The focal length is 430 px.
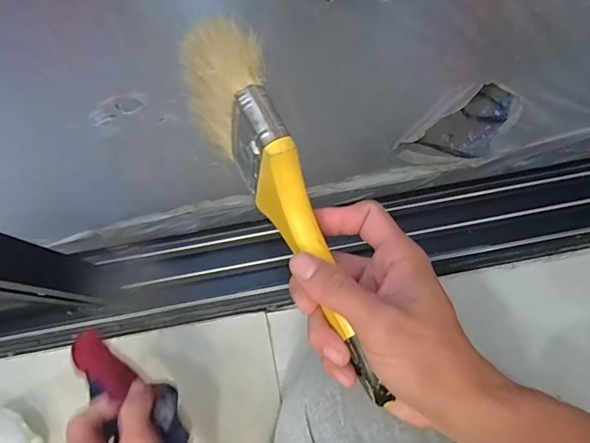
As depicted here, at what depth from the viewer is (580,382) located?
45.1 centimetres

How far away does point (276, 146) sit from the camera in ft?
0.726

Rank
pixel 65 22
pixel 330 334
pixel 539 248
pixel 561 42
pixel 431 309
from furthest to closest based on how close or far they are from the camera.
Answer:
pixel 65 22 → pixel 539 248 → pixel 561 42 → pixel 330 334 → pixel 431 309

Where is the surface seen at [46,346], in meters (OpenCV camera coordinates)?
(-0.283, 0.142, 0.485)

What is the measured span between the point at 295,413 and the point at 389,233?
15.1cm

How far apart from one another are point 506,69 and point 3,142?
2.083 feet

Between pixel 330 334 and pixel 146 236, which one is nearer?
pixel 330 334

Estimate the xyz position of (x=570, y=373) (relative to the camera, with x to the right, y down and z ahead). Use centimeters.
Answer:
(29.2, 16.1, 45.3)

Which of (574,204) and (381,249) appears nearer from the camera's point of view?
(381,249)

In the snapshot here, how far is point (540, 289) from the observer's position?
0.470 m

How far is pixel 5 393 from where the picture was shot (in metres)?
0.461

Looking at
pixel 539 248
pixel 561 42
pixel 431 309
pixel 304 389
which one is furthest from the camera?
pixel 539 248

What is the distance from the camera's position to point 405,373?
8.26 inches

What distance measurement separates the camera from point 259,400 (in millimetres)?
458

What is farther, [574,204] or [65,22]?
[65,22]

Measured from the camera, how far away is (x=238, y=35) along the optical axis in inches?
9.31

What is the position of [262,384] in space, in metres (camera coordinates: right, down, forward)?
(-0.036, 0.176, 0.462)

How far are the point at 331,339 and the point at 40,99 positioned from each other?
0.594 meters

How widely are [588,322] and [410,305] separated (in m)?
0.361

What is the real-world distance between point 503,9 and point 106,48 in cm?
56.7

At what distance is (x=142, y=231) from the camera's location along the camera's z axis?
684 mm

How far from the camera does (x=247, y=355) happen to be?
1.538ft

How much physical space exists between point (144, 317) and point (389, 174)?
15.55 inches
